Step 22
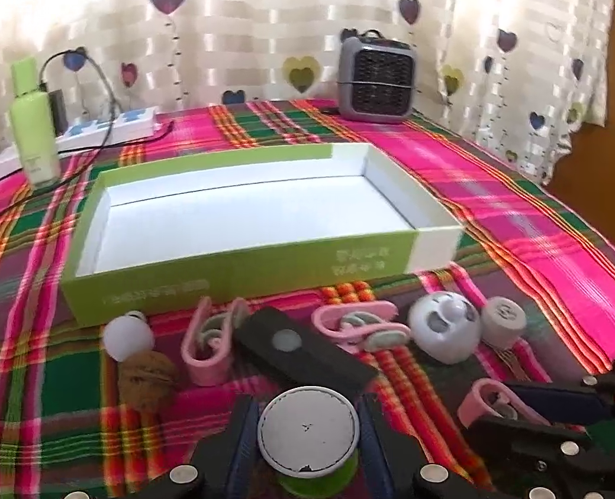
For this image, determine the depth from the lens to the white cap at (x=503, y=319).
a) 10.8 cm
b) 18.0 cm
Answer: b
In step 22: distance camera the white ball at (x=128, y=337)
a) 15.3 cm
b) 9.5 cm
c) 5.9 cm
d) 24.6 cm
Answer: a
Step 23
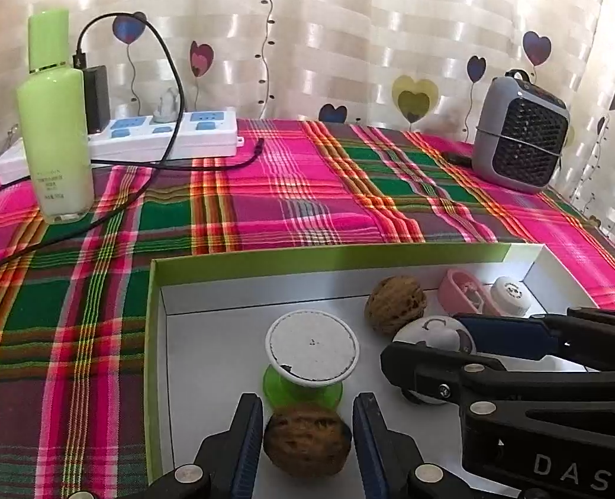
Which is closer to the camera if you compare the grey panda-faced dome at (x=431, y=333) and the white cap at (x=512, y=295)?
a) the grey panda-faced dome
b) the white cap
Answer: a
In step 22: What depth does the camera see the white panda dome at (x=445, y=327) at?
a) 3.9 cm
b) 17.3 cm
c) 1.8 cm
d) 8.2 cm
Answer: b
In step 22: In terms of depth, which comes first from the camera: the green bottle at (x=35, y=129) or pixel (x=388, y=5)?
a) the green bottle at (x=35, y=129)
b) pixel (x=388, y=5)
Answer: a
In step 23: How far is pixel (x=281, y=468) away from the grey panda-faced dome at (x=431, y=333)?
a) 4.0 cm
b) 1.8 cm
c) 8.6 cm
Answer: c
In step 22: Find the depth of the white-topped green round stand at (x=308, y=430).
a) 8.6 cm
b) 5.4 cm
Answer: a
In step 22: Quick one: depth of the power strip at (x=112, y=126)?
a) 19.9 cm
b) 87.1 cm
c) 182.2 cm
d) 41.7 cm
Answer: d
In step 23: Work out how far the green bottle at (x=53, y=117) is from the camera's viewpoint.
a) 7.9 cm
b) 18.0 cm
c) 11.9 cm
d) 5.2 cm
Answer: b
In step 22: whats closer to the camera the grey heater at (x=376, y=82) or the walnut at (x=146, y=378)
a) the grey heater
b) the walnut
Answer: b
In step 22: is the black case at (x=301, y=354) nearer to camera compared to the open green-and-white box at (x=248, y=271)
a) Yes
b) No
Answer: a
